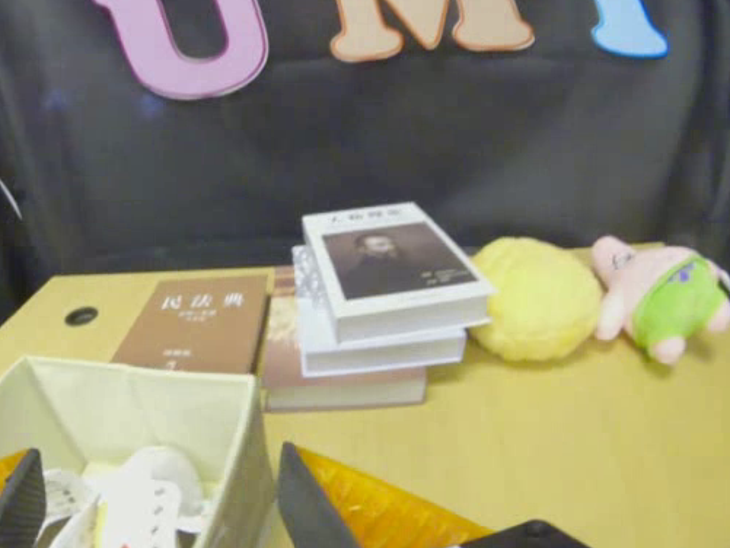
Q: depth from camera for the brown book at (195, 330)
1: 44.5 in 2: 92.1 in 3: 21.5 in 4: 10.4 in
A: 3
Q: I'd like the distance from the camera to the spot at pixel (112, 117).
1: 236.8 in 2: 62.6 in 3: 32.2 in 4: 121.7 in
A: 3
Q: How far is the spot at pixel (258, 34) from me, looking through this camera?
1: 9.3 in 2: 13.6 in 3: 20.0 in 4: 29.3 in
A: 4
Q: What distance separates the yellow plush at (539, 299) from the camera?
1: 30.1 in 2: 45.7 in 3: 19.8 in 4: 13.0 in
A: 3
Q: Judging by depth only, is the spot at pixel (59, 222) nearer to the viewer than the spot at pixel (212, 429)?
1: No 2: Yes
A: 1
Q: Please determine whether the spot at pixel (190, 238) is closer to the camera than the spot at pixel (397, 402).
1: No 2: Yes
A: 1
